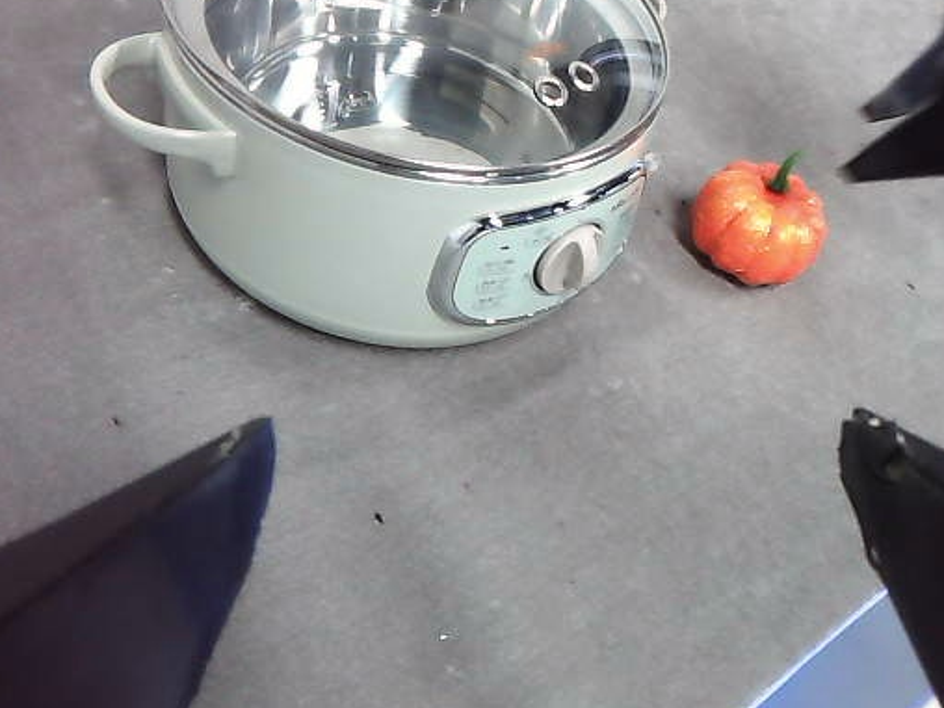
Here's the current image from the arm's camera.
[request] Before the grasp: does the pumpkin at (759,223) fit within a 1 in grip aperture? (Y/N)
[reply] N
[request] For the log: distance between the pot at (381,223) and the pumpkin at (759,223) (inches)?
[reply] It comes to 9.7 in.
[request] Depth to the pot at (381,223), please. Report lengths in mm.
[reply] Maybe 348 mm.
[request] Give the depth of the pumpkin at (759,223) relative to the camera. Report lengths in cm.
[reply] About 50.2 cm.
